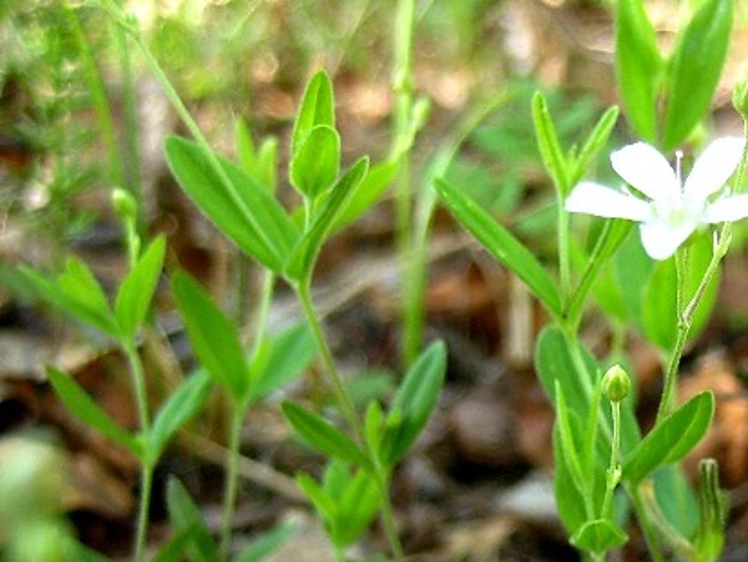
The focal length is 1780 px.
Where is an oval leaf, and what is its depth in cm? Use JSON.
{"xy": [500, 245], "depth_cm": 10.2}
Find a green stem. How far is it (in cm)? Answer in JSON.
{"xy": [377, 477], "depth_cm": 11.2}
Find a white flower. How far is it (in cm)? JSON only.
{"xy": [674, 194], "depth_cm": 9.1}
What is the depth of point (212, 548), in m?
0.120
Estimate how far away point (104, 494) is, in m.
0.143
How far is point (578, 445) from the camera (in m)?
0.100
